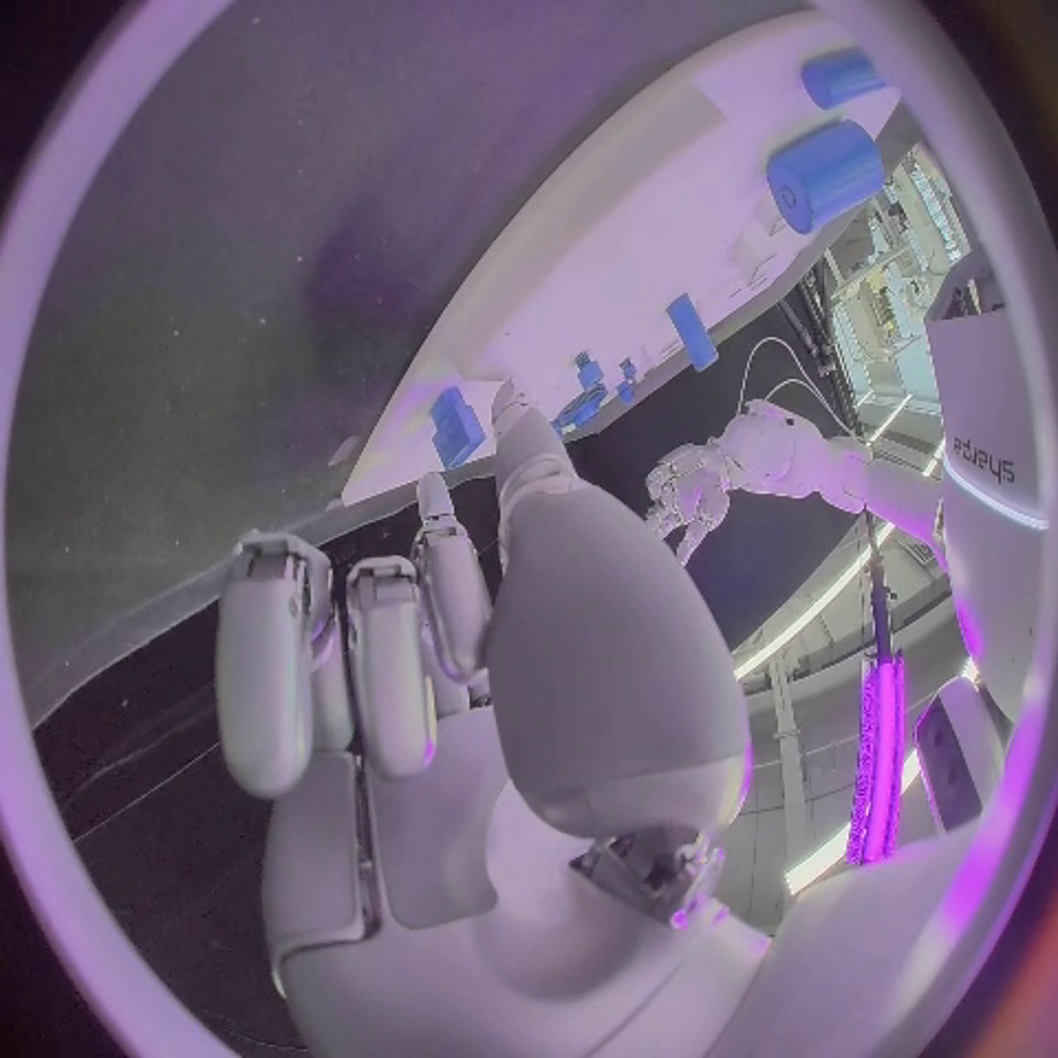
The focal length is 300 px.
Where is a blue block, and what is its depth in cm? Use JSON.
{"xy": [457, 430], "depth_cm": 12.6}
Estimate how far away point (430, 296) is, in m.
0.079
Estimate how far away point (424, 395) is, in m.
0.123
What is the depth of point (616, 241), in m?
0.076
